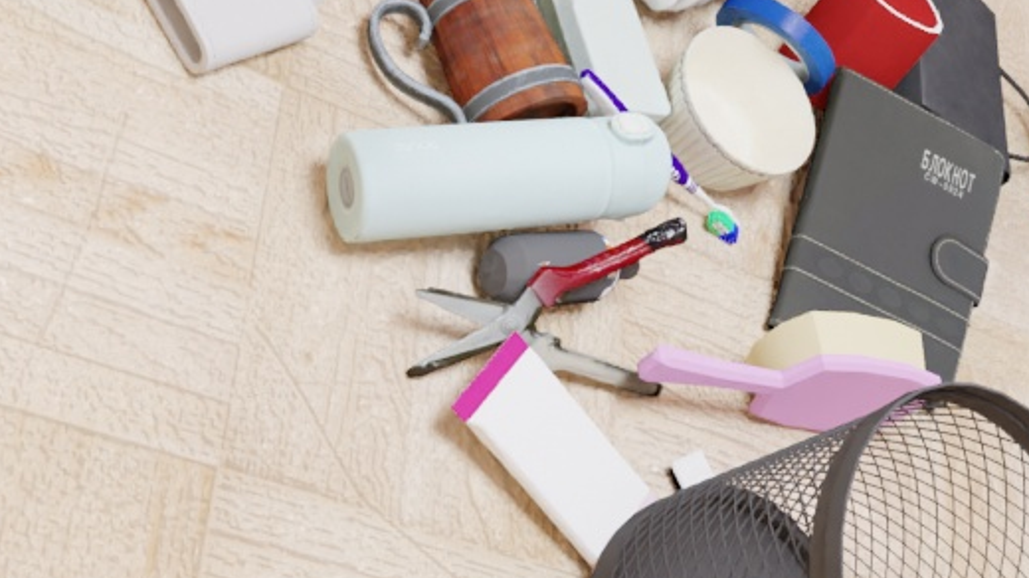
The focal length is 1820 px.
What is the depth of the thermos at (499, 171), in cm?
109.2
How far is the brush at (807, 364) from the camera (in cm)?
117.6
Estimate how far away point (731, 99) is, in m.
1.24
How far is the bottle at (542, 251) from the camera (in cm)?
112.5
